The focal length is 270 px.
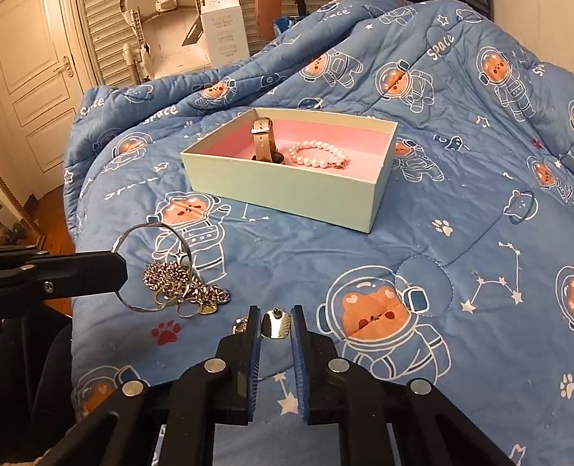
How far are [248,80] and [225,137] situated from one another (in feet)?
0.71

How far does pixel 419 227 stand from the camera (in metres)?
0.22

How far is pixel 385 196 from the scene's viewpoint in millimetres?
254

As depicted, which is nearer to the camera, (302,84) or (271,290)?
(271,290)

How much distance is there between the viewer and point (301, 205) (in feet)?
0.76

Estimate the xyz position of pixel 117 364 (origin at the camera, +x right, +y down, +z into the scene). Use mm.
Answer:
(-113, 88, 139)

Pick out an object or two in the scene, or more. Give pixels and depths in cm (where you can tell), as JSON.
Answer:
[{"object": "quilt", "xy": [471, 233], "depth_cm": 21.1}, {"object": "ring", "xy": [152, 267]}, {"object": "white door", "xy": [38, 75]}, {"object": "small gold pendant", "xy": [274, 324], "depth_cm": 11.4}, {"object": "white carton", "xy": [224, 31], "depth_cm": 58.3}]

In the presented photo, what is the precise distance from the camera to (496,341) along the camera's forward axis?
5.35 inches

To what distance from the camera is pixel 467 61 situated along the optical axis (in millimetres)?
314

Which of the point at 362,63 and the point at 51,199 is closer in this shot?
the point at 362,63

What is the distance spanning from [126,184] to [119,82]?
4.528 ft

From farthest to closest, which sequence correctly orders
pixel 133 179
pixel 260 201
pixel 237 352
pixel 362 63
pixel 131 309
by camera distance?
pixel 362 63 > pixel 133 179 > pixel 260 201 > pixel 131 309 > pixel 237 352

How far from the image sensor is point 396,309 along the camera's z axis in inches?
6.71

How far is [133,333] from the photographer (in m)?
0.16

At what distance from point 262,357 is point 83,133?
0.52 meters

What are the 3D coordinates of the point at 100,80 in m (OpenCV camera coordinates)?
(-1.068, -0.911, 1.100)

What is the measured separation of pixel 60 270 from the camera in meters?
0.09

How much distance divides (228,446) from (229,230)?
170mm
